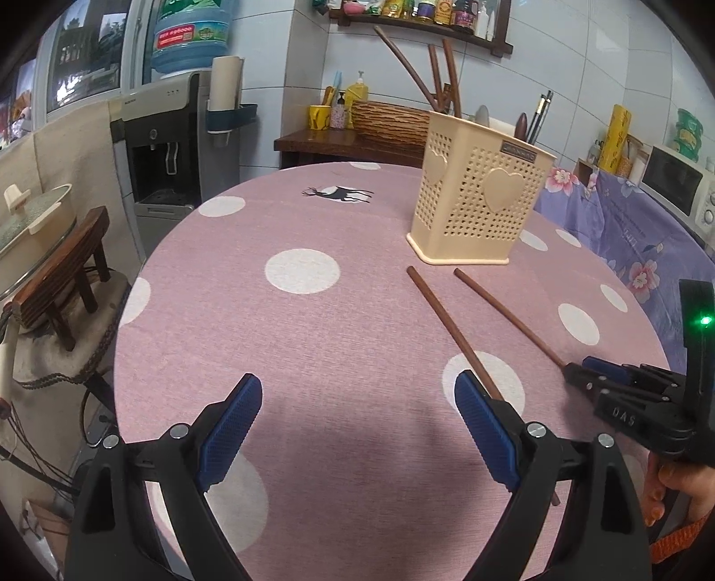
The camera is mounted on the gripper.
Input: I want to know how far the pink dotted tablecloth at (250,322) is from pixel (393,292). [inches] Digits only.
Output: 4.9
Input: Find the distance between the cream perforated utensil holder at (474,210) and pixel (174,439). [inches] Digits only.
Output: 11.4
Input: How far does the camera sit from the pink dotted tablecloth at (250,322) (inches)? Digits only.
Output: 7.7
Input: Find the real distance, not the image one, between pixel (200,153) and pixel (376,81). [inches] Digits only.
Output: 31.3
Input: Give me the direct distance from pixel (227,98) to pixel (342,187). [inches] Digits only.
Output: 19.2
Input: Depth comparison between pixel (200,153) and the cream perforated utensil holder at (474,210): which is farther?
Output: pixel (200,153)
